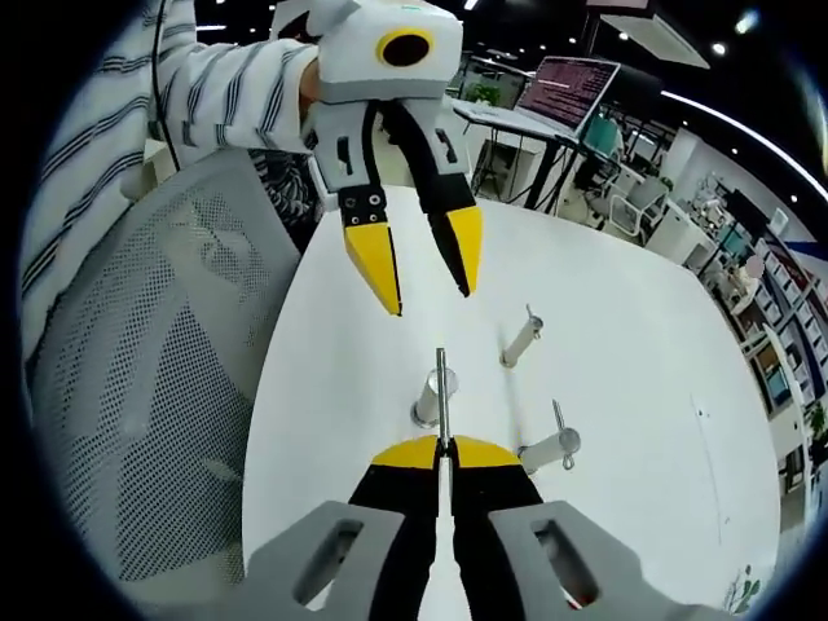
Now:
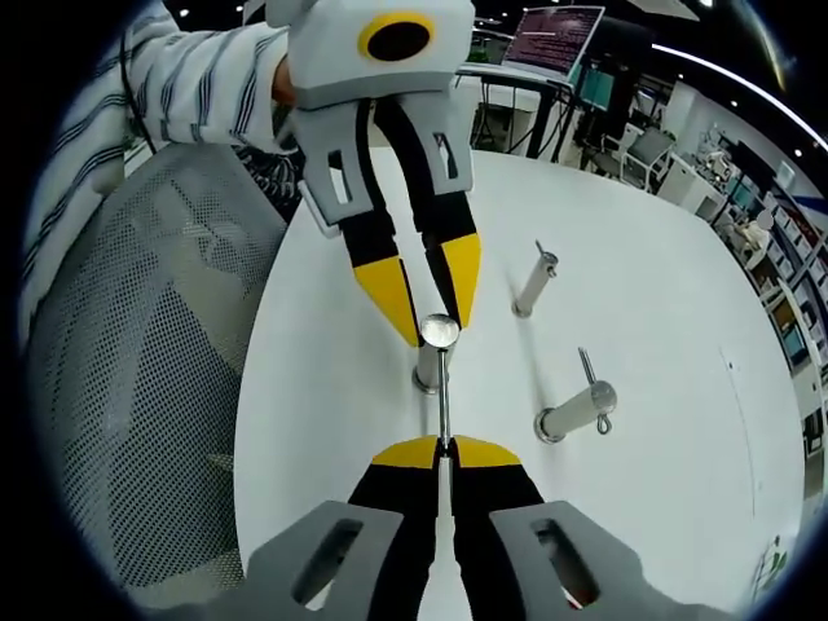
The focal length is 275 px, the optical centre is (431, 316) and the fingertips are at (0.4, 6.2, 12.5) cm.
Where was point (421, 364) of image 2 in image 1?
[420, 401]
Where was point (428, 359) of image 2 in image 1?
[427, 398]
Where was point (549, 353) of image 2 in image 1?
[527, 401]
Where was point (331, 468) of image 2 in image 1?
[332, 482]
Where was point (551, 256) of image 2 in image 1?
[538, 321]
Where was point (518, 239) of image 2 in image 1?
[509, 299]
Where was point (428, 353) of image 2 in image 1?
[428, 394]
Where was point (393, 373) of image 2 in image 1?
[394, 405]
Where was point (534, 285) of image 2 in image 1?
[521, 341]
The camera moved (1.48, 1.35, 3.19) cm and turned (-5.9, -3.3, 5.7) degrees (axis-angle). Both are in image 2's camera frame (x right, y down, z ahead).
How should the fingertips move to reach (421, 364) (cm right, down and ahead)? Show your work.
Match in image 1: (420, 401)
Lens distortion: small
Without the rotation = (420, 401) rotated by (5.9, 3.3, -5.7) degrees = (443, 371)
Disparity in x = 443 − 421 = 22 px
Pixels from centre = 443 − 431 = 12 px
Depth = (focal length × move right − pixels from centre × move ahead) / disparity = (275 × 1.48 − 12 × 3.19) / 22 = (407 − 38.28) / 22 = 368.72 / 22 = 16.8 cm
Right of the camera = (x − centre x) × depth / focal length = (421 − 431) × 16.8 / 275 = -0.6 cm
Down from the camera = (y − centre y) × depth / focal length = (364 − 316) × 16.8 / 275 = 2.9 cm
From the fingertips = (right, down, depth) − fingertips = (-0.6, 2.9, 16.8) − (0.4, 6.2, 12.5) = (-1.0, -3.3, 4.3) cm
Between the fingers? no
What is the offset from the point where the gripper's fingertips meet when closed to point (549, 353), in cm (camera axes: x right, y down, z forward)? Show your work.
Match in image 1: (527, 401)
Lens distortion: small
Without the rotation = (527, 401) rotated by (5.9, 3.3, -5.7) degrees = (549, 362)
Disparity in y = 362 − 353 = 9 px, too small to triangulate
Depth by eye ≈ 20.7 cm
Right of the camera ≈ 9.5 cm
Down from the camera ≈ 3.0 cm
From the fingertips = (right, down, depth) − fingertips = (9.5, 3.0, 20.7) − (0.4, 6.2, 12.5) = (9.1, -3.2, 8.2) cm
Between the fingers? no
